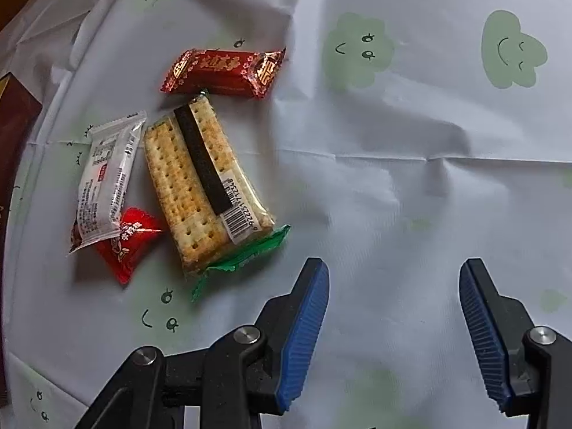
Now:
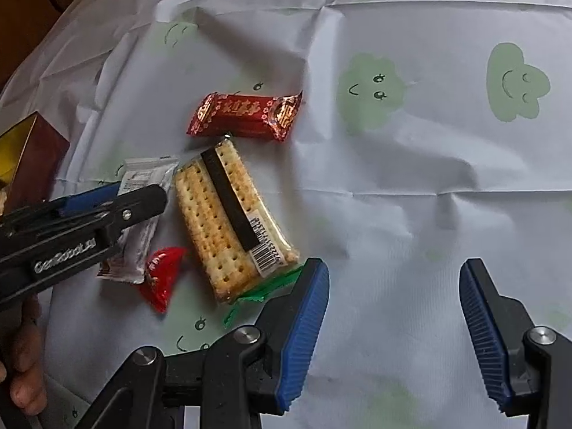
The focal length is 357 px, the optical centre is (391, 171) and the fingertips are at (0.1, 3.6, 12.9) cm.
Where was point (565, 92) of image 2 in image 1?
[562, 63]
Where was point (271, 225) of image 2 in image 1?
[245, 186]
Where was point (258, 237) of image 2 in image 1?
[231, 200]
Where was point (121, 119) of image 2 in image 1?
[95, 78]
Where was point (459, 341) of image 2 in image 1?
[447, 320]
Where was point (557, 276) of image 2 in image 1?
[553, 253]
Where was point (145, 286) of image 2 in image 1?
[110, 255]
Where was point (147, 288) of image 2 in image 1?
[112, 258]
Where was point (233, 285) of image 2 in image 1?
[202, 252]
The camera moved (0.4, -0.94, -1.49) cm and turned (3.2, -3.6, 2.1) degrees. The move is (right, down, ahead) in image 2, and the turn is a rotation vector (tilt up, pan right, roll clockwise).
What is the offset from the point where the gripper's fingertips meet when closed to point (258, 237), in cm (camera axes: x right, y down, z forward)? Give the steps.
Same point in image 1: (231, 200)
Lens distortion: too large to triangulate
Depth ≈ 17.1 cm
Right of the camera ≈ -6.8 cm
Down from the camera ≈ 3.4 cm
Offset = (right, down, depth) - fingertips = (-6.8, 3.4, 17.1) - (0.1, 3.6, 12.9) = (-6.9, -0.2, 4.2) cm
Between the fingers? no
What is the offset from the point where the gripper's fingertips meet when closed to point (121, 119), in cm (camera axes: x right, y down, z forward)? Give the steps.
Same point in image 1: (95, 78)
Lens distortion: too large to triangulate
Depth ≈ 23.7 cm
Right of the camera ≈ -22.9 cm
Down from the camera ≈ -4.4 cm
Offset = (right, down, depth) - fingertips = (-22.9, -4.4, 23.7) - (0.1, 3.6, 12.9) = (-23.0, -8.0, 10.8) cm
Between the fingers? no
